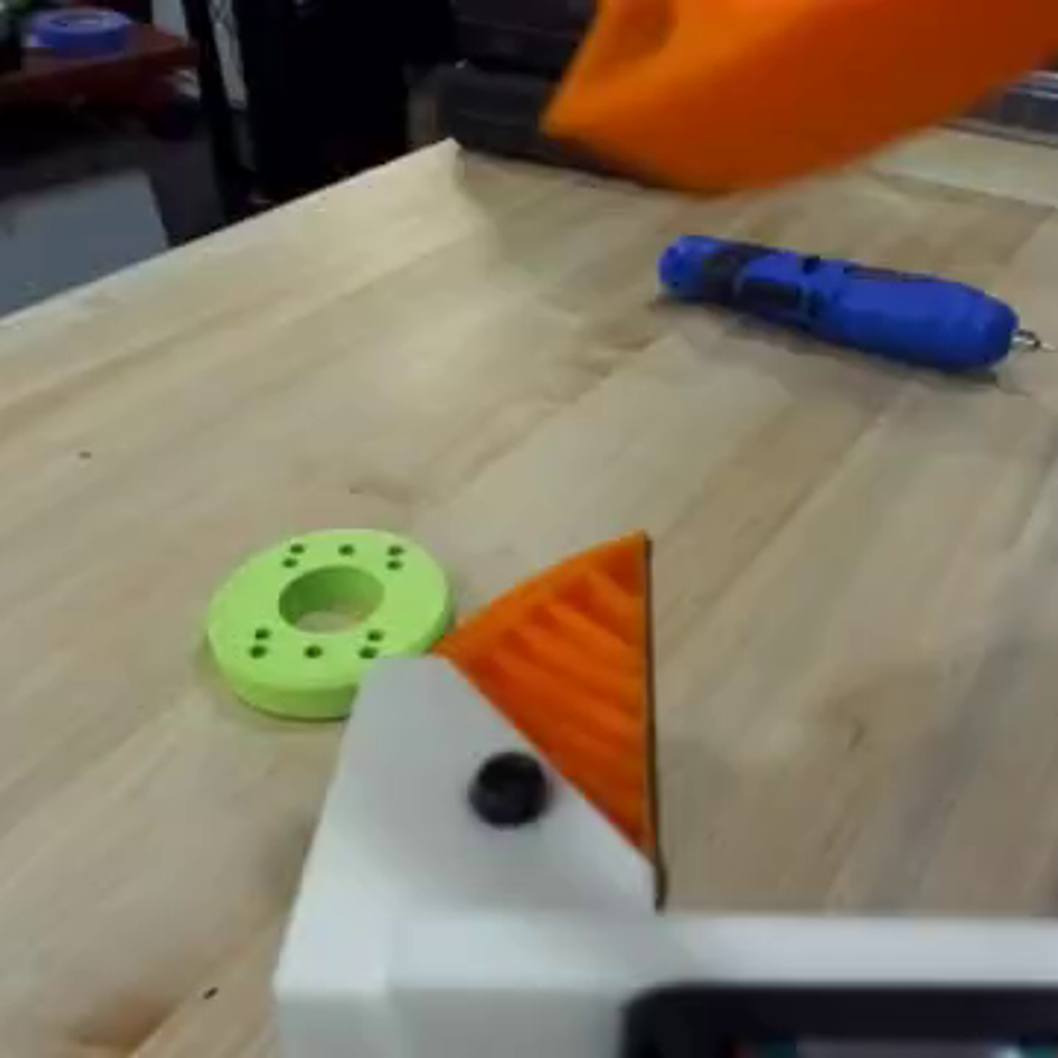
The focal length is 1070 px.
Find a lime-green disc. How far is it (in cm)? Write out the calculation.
Pixel: (333, 601)
Opposite edges: (233, 690), (412, 542)
Span in the image = sqrt((412 - 233)^2 + (690 - 542)^2) = 232 px
True span: about 8.9 cm
Depth = focal length * true span / span in the image = 1070 * 8.9 / 232 = 41.0 cm
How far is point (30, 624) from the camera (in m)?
0.411
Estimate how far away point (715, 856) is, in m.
0.339
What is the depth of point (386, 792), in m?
0.141
